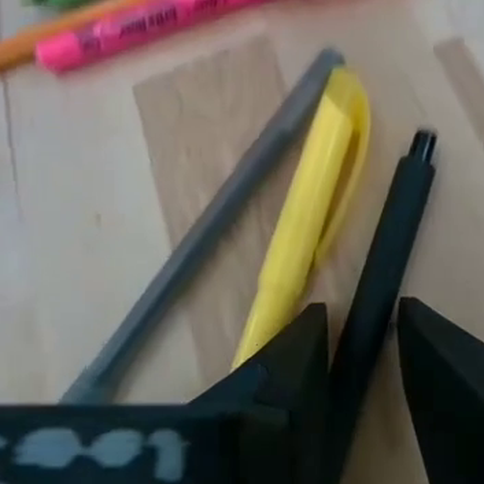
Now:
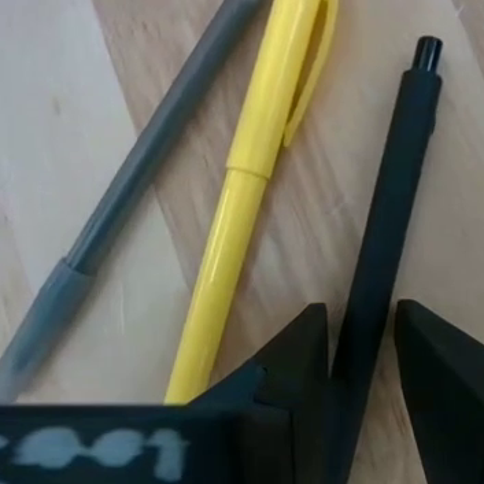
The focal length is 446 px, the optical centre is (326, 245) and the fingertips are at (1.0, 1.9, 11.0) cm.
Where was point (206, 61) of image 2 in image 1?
[245, 178]
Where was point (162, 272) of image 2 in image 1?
[184, 379]
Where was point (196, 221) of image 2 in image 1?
[222, 336]
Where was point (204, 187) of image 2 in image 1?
[233, 303]
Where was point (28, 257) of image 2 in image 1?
[52, 363]
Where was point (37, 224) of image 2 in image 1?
[65, 332]
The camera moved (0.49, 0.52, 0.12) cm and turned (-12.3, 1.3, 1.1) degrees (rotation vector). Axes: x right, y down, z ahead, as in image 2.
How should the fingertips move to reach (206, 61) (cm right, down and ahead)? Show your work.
Same point in image 1: (245, 178)
Lens distortion: small, but there's too little parallax to triangulate reliably
Depth ~ 11.4 cm
Right of the camera = (x - centre x) * depth / focal length = (206 - 326) * 11.4 / 446 = -3.1 cm
Down from the camera = (y - centre y) * depth / focal length = (61 - 245) * 11.4 / 446 = -4.7 cm
Offset = (right, down, depth) - fingertips = (-3.1, -4.7, 11.4) - (1.0, 1.9, 11.0) = (-4.1, -6.6, 0.4) cm
Between the fingers? no
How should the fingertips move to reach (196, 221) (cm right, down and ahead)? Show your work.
Same point in image 1: (222, 336)
Lens distortion: small
Without the rotation = (222, 336) rotated by (12.3, -1.3, -1.1) degrees = (214, 241)
Parallax in y = 241 - 221 = 20 px
Pixels from centre = 241 - 245 = -4 px
Depth = (focal length * move down - pixels from centre * move ahead) / parallax = (446 * 0.52 - (-4) * 0.12) / 20 = (231.92 - (-0.48)) / 20 = 232.4 / 20 = 11.6 cm
Right of the camera = (x - centre x) * depth / focal length = (196 - 326) * 11.6 / 446 = -3.4 cm
Down from the camera = (y - centre y) * depth / focal length = (221 - 245) * 11.6 / 446 = -0.6 cm
Offset = (right, down, depth) - fingertips = (-3.4, -0.6, 11.6) - (1.0, 1.9, 11.0) = (-4.4, -2.5, 0.6) cm
Between the fingers? no
